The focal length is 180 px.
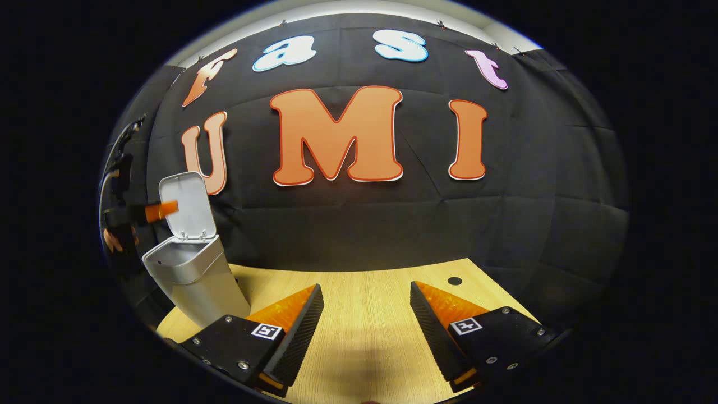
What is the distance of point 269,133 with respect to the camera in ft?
1.951

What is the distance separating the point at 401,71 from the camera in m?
0.538
